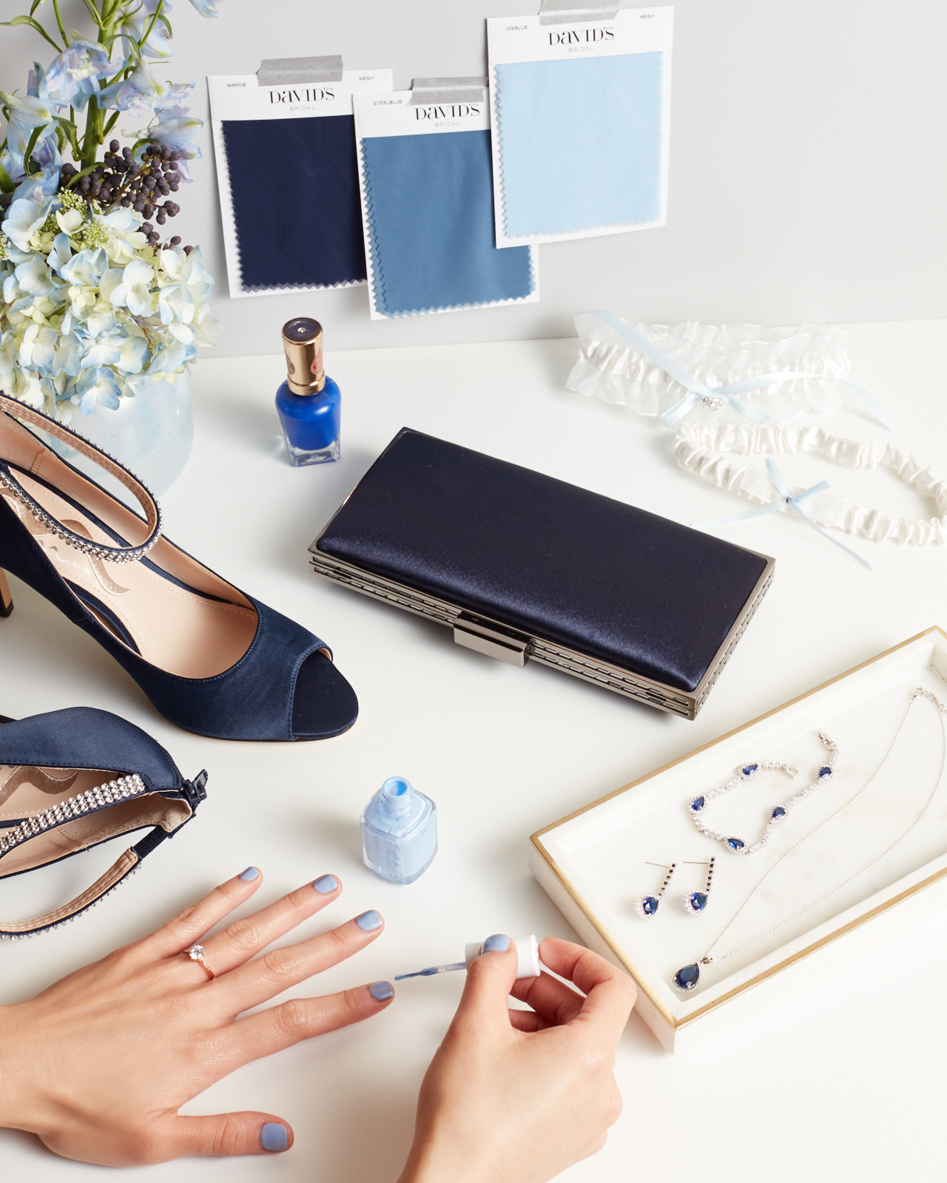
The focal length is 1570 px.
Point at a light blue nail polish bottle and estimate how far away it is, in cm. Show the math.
Location: (399, 832)
Edge pixels: (399, 776), (399, 883)
Apparent span = 883 − 776 = 107 px
Actual span ≈ 4.8 cm
Distance from the camera = focal length × actual span ÷ apparent span = 1570 × 4.8 ÷ 107 = 70.4 cm
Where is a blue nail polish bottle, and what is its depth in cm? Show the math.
Location: (308, 396)
Edge pixels: (300, 316), (315, 463)
Apparent span = √((315 − 300)² + (463 − 316)²) = 148 px
Actual span ≈ 8.1 cm
Distance from the camera = focal length × actual span ÷ apparent span = 1570 × 8.1 ÷ 148 = 85.9 cm
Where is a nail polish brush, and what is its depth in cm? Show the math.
Location: (473, 951)
Edge pixels: (394, 975), (538, 954)
Apparent span = √((538 − 394)² + (975 − 954)²) = 146 px
Actual span ≈ 6.3 cm
Distance from the camera = focal length × actual span ÷ apparent span = 1570 × 6.3 ÷ 146 = 67.7 cm
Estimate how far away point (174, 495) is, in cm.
88.0
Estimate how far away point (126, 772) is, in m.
0.72
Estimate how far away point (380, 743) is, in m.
0.78
